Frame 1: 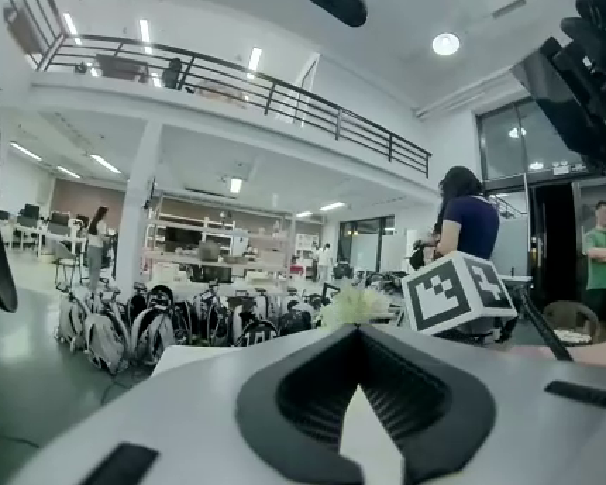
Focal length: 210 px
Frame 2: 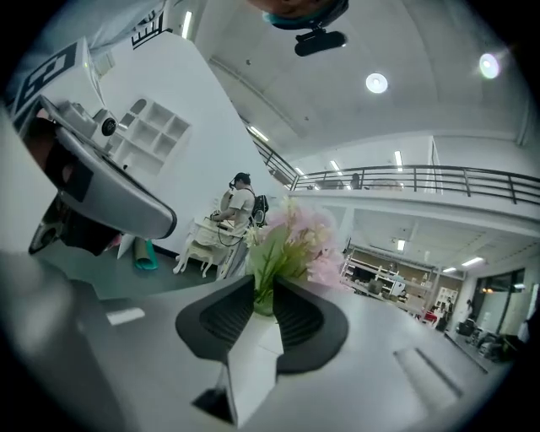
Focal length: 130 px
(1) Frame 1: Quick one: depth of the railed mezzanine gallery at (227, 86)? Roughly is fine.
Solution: approx. 2.7 m
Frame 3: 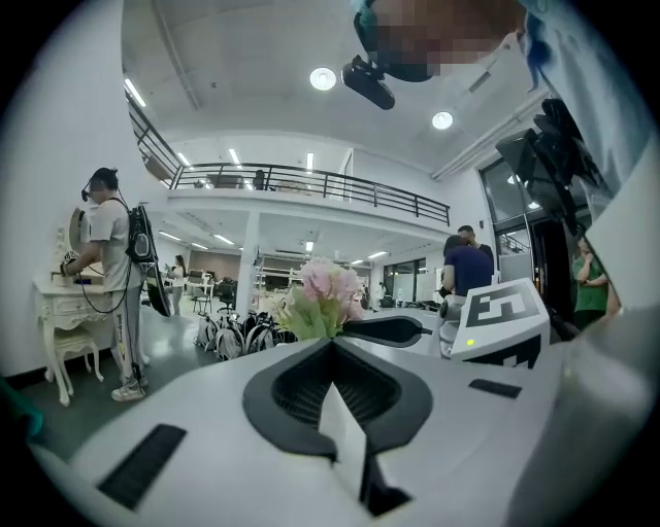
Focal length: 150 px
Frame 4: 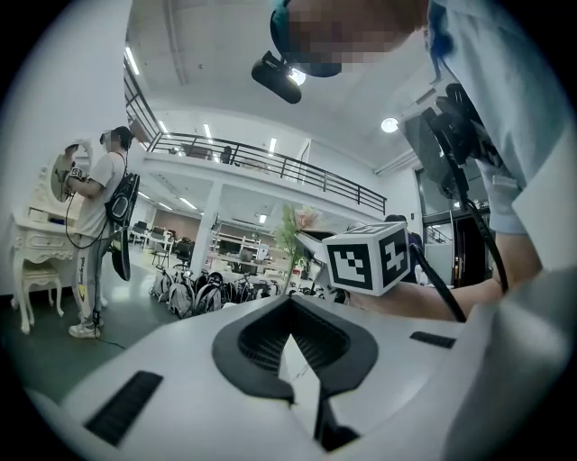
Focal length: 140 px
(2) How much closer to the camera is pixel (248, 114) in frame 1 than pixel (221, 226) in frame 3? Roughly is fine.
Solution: 1.6 m
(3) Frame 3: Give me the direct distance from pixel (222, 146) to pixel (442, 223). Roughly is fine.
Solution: approx. 7.7 m
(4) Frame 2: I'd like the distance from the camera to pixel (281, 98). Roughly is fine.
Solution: approx. 3.9 m
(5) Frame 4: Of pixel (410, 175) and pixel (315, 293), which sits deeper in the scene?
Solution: pixel (410, 175)
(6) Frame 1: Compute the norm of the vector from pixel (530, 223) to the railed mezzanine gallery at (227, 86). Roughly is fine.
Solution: approx. 5.4 m
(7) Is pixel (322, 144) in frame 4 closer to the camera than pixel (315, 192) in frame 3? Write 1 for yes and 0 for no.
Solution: 0
